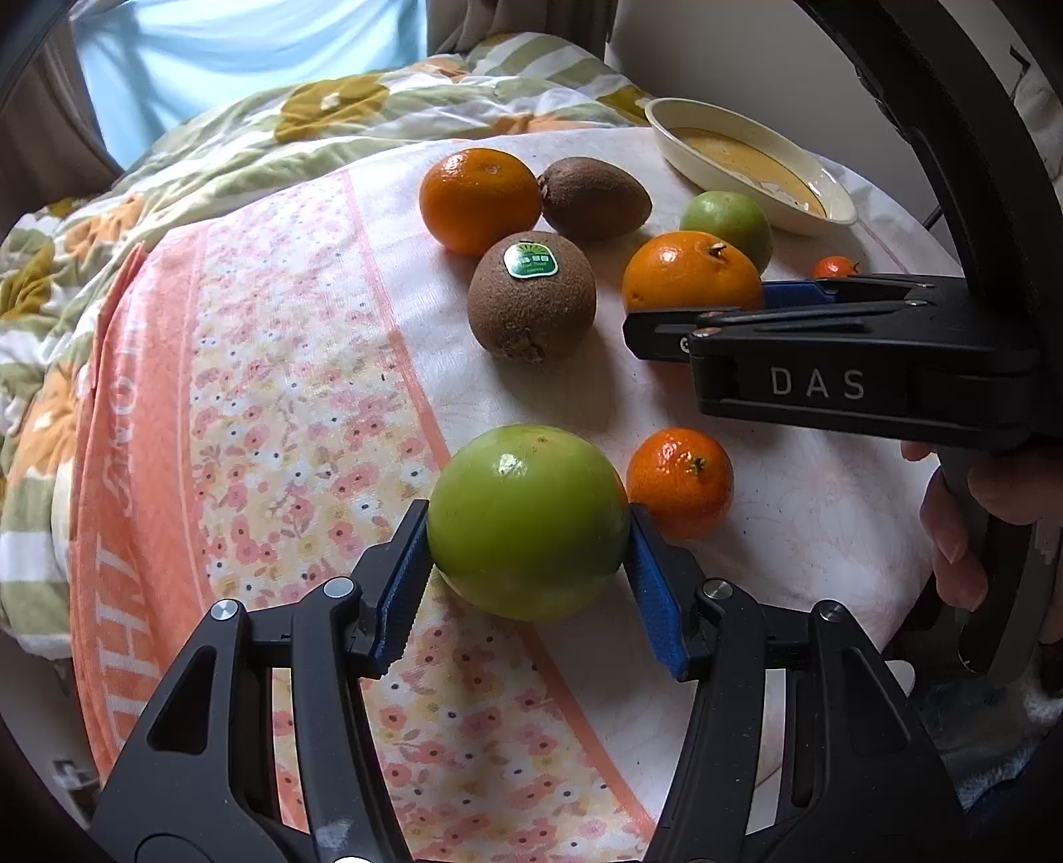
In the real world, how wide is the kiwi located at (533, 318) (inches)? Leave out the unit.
1.8

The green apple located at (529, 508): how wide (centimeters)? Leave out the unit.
4.8

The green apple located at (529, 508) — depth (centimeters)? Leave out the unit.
8.4

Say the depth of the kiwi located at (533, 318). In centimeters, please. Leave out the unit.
13.3

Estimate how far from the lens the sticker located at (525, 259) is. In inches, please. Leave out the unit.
5.5

